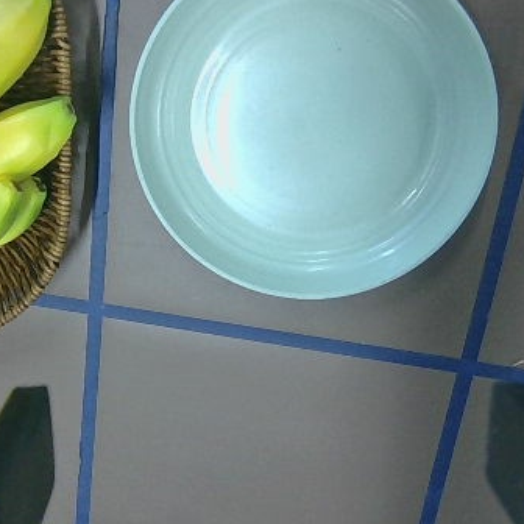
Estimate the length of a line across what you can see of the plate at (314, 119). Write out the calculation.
Actual span ≈ 19.6 cm
Opposite edges: (130, 116), (496, 116)
Span in pixels = 496 − 130 = 366 px
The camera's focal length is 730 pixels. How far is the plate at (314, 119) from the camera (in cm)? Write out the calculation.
Distance from the camera = focal length × actual span ÷ span in pixels = 730 × 19.6 ÷ 366 = 39.1 cm
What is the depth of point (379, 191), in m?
0.414
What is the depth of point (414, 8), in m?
0.376
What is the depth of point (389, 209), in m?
0.415
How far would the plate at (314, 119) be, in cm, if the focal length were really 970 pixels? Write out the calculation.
Distance from the camera = focal length × actual span ÷ span in pixels = 970 × 19.6 ÷ 366 = 51.9 cm
